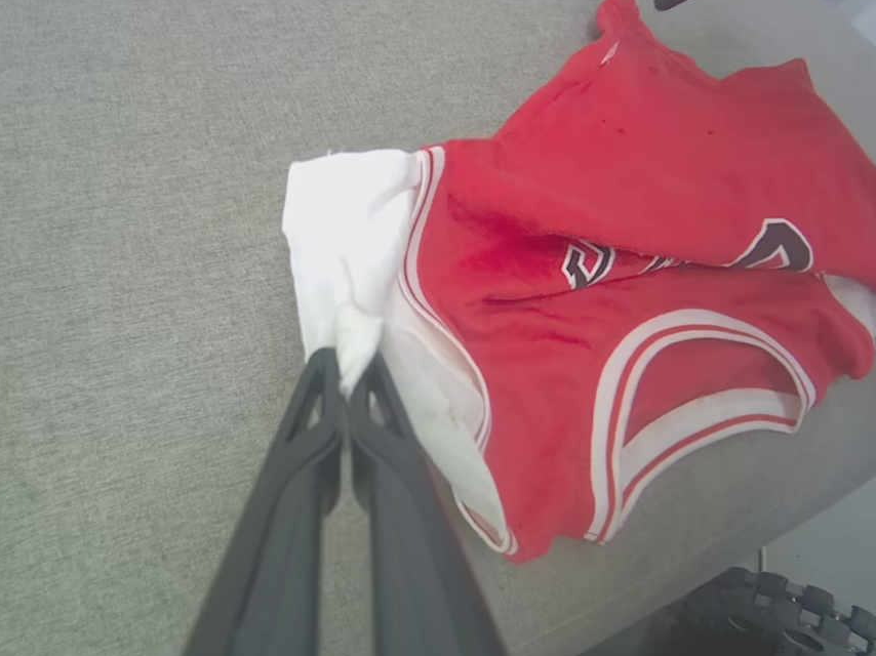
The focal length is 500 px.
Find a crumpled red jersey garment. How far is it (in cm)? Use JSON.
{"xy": [633, 279], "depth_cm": 25.4}
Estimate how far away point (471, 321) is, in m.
0.226
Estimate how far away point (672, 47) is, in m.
0.360
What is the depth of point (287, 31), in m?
0.296
